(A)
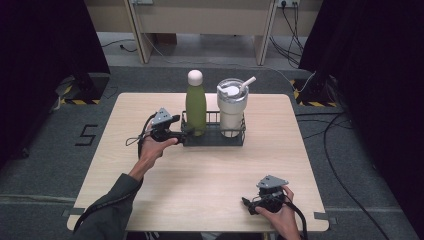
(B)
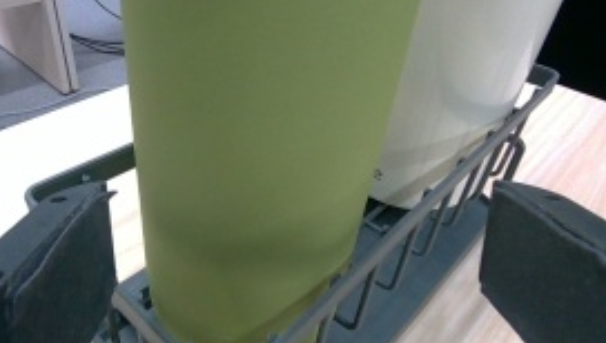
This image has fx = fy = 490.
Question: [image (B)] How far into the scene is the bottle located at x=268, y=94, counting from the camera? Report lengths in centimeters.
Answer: 9.6 centimetres

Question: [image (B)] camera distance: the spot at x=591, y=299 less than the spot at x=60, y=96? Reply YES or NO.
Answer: YES

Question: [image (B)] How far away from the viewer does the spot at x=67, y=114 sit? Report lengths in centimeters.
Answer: 36.8 centimetres

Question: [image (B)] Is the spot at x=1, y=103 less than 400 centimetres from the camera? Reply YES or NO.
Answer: YES

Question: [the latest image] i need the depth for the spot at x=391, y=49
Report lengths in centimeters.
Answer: 10.4 centimetres

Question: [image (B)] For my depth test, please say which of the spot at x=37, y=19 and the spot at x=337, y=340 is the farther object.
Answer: the spot at x=37, y=19

